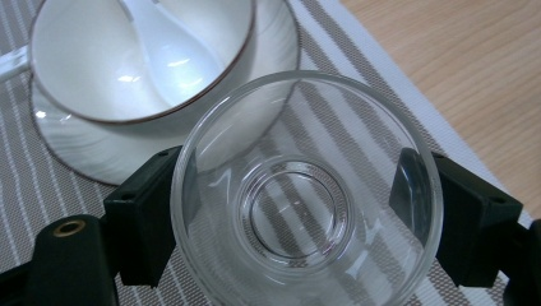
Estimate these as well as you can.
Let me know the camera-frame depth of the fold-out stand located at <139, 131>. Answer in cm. not in view
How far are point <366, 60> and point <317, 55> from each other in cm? 3.6
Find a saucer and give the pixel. <96, 149>
